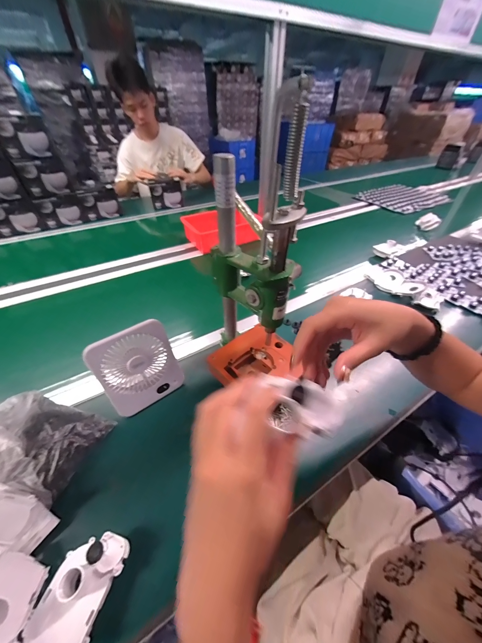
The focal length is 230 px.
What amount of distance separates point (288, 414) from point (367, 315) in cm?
12.4

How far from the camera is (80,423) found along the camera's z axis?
1.295ft

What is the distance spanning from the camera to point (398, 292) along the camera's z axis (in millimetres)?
675

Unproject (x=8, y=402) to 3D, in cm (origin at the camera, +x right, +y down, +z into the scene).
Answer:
(-39.5, 13.7, 39.0)

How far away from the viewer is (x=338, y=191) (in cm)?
152.8

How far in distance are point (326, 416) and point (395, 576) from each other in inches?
10.77

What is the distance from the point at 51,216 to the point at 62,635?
51.60 inches

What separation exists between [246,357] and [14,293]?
0.771 meters

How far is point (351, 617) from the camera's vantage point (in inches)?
13.33

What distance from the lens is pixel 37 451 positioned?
0.348 metres

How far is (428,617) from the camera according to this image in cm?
21.1

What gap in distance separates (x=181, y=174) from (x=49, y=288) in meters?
0.915

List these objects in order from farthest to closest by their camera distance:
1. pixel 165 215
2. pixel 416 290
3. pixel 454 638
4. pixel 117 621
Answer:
pixel 165 215 → pixel 416 290 → pixel 117 621 → pixel 454 638

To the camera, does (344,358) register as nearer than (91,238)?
Yes

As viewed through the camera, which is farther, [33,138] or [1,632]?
[33,138]

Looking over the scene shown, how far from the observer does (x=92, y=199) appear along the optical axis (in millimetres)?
1071

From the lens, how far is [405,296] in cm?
66.7

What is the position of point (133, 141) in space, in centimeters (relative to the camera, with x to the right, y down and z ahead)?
(-60.2, -100.9, 128.5)

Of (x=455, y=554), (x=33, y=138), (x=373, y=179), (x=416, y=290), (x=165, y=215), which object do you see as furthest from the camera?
(x=373, y=179)

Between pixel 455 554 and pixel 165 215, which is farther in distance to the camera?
pixel 165 215

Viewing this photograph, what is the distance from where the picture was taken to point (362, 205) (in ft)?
4.216

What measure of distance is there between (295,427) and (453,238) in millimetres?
1177

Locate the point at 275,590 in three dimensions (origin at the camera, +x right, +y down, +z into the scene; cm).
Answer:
(5.8, 45.8, 39.0)
